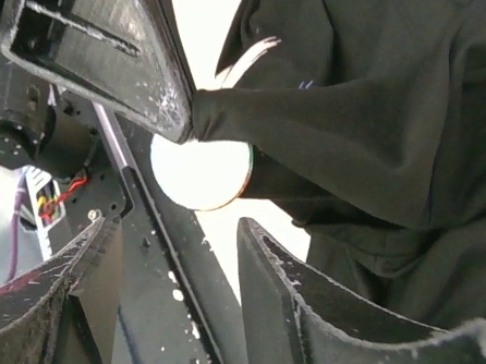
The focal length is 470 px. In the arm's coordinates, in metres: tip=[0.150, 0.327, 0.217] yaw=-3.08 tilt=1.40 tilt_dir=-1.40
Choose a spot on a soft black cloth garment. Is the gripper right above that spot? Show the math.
Soft black cloth garment: pixel (440, 100)
Going straight down, the gripper lands at: (352, 323)
Gap right in the image: about 0.083 m
Gap up in the image: about 0.081 m
Image right, in the arm's axes = (cos(yaw), sin(yaw)) = (cos(-3.08), sin(-3.08)) = (-0.998, -0.062)
Image up, in the arm's axes = (-sin(yaw), cos(yaw)) = (0.062, -0.998)
Move = gap right * image right + gap up * image up = 0.083 * (-0.998, -0.062) + 0.081 * (0.062, -0.998) = (-0.078, -0.086) m
New position = tip + move = (0.150, 0.327) + (-0.078, -0.086) = (0.072, 0.241) m
Distance to move = sqrt((-0.078)^2 + (-0.086)^2) = 0.116 m
Lined up (within 0.02 m)? 0.116 >= 0.02, so no
